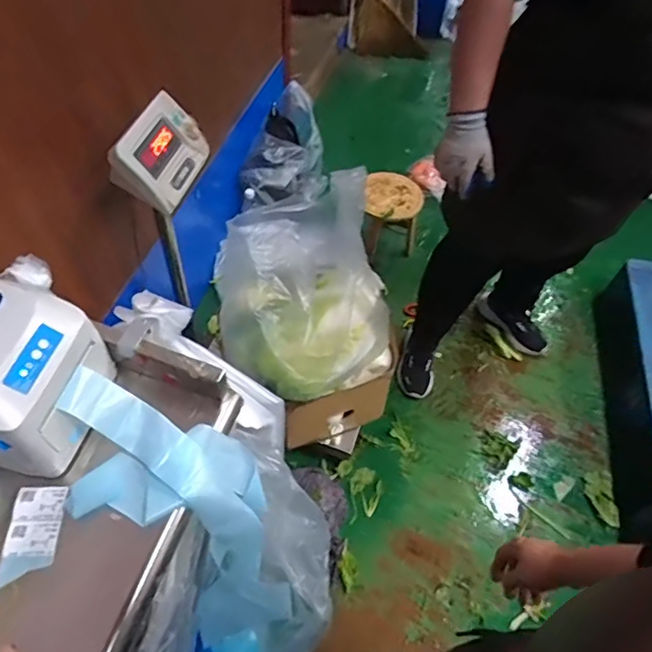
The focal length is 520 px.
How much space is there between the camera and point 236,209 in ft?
5.997

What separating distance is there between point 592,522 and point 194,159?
1312 mm

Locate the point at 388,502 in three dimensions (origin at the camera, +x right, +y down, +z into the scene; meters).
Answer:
(0.161, 0.470, 1.403)

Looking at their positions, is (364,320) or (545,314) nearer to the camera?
(364,320)

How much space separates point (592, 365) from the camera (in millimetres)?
1664

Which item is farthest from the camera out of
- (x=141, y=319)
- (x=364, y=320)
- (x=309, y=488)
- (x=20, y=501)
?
(x=309, y=488)

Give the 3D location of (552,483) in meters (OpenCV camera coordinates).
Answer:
(0.601, 0.423, 1.451)

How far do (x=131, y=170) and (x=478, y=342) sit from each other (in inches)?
46.60

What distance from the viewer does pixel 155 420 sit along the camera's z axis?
64.4cm

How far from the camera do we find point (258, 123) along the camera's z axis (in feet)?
5.769

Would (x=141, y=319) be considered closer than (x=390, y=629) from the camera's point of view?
Yes

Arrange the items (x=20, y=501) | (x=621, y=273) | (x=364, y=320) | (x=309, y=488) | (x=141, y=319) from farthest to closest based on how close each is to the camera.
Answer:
(x=621, y=273) → (x=309, y=488) → (x=364, y=320) → (x=141, y=319) → (x=20, y=501)

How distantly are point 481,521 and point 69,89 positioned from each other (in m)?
1.377

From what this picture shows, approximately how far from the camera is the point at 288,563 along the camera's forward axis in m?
0.752

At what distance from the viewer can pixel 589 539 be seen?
136.9 centimetres

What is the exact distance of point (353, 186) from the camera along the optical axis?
3.454ft

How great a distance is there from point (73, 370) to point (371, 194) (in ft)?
4.372

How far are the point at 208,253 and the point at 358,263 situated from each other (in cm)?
73.0

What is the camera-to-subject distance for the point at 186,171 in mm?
1049

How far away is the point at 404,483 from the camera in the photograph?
4.706 ft

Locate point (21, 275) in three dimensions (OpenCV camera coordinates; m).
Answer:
(-0.456, -0.076, 0.745)

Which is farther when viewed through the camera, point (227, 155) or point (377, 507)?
point (227, 155)

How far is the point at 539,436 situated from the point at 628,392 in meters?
0.315
